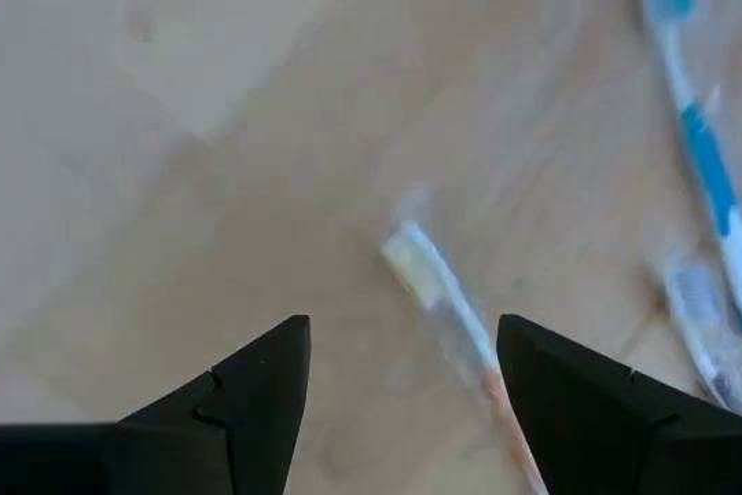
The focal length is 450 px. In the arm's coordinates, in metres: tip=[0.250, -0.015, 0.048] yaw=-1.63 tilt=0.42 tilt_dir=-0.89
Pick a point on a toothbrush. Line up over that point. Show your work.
Toothbrush: at (709, 165)
Where the gripper would land: (340, 293)
Gap right in the image: about 0.174 m
Gap up in the image: about 0.051 m
Image right, in the arm's axes = (cos(yaw), sin(yaw)) = (cos(-1.63), sin(-1.63)) = (-0.059, -0.998)
Image up, in the arm's axes = (-sin(yaw), cos(yaw)) = (0.998, -0.059)
Move = gap right * image right + gap up * image up = 0.174 * (-0.059, -0.998) + 0.051 * (0.998, -0.059) = (0.041, -0.177) m
New position = tip + move = (0.250, -0.015) + (0.041, -0.177) = (0.291, -0.192) m
Distance to move = sqrt(0.041^2 + (-0.177)^2) = 0.182 m
Lined up before moving (within 0.02 m)? 0.182 >= 0.02, so no
